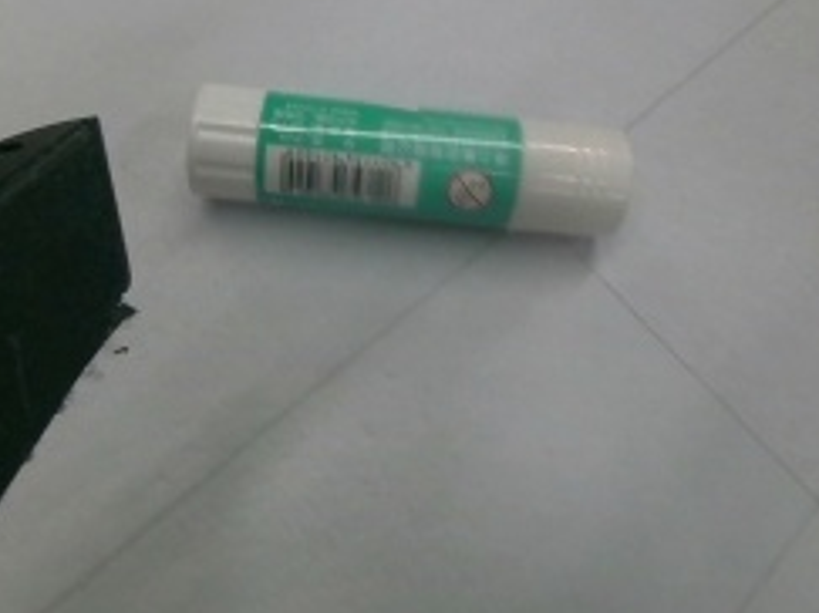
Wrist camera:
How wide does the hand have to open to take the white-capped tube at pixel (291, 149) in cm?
2.3 centimeters.
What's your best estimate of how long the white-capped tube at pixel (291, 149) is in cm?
9.5 centimeters.
